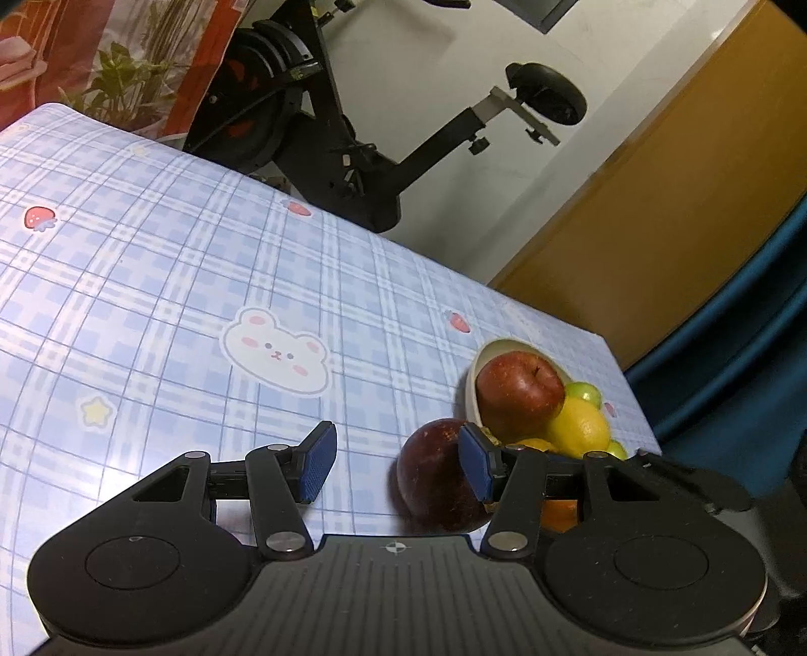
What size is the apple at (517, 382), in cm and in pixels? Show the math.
Physical size ~ 5.8 cm
Endpoints: (510, 351), (530, 436)
Size in pixels = sqrt((530 - 510)**2 + (436 - 351)**2) = 87 px
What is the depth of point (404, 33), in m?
0.88
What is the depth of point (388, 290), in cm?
31.3
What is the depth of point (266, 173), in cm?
110.1
